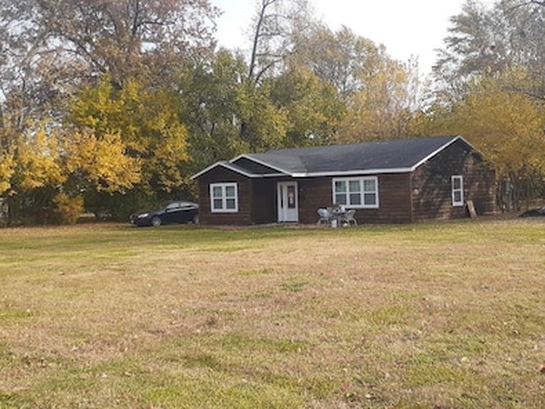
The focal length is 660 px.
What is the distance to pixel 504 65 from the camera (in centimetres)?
4527

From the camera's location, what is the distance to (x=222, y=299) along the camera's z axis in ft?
31.1

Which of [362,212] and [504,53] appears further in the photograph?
[504,53]

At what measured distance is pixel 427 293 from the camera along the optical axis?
9047 mm

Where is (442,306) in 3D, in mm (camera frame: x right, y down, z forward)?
(2102, 1256, 8103)

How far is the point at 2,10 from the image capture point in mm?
34981

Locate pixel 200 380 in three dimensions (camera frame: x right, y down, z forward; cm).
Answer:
(-59, 147, 556)

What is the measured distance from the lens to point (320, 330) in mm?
7154

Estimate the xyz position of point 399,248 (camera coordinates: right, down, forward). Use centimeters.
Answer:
(305, 104, 1576)

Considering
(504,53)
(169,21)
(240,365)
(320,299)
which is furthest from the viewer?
(504,53)

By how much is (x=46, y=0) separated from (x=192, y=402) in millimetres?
34820

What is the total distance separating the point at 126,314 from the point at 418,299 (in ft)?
12.6

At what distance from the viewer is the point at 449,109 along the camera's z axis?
1477 inches

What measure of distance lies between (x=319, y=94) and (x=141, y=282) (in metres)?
32.8

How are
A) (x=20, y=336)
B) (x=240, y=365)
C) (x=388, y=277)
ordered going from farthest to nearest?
(x=388, y=277) > (x=20, y=336) > (x=240, y=365)

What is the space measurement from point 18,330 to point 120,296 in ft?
7.61

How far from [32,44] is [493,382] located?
3563 centimetres

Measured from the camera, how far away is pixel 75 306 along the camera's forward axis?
9418 mm

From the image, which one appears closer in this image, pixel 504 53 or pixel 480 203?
pixel 480 203

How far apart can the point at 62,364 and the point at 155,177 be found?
104ft

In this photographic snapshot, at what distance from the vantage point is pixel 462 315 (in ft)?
24.6

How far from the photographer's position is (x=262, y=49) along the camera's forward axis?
4513 cm

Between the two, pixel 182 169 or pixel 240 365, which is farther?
pixel 182 169
